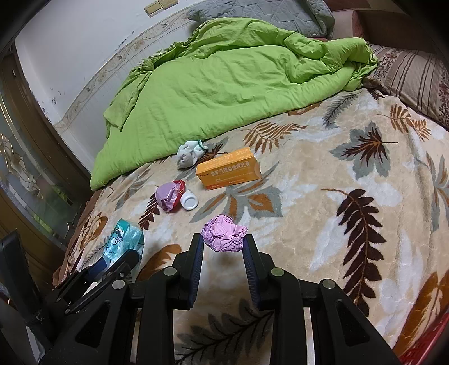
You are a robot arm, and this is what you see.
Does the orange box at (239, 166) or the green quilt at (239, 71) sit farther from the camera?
the green quilt
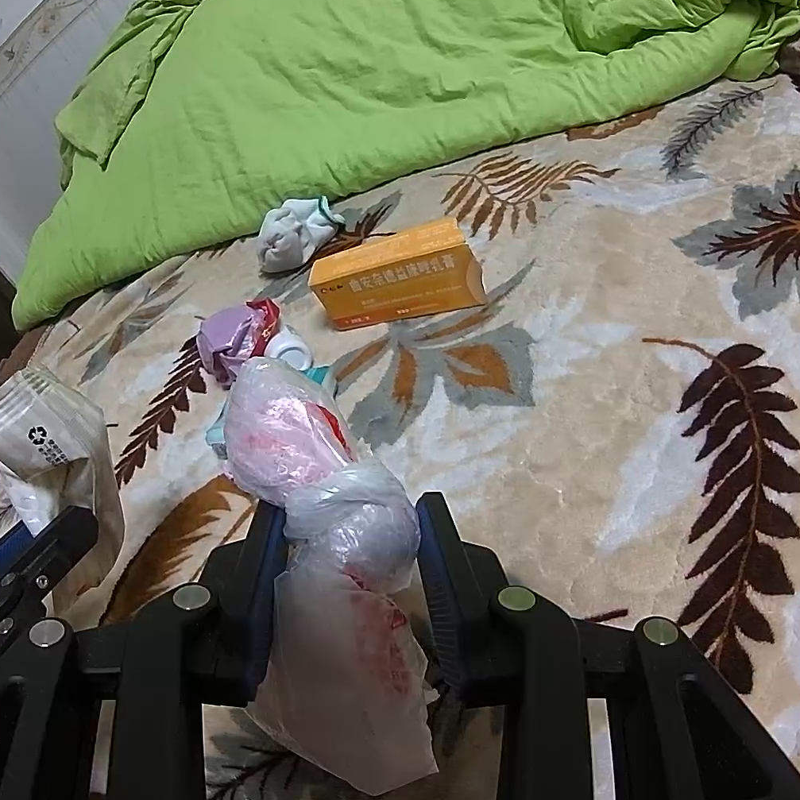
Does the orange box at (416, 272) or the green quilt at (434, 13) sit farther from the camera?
the green quilt
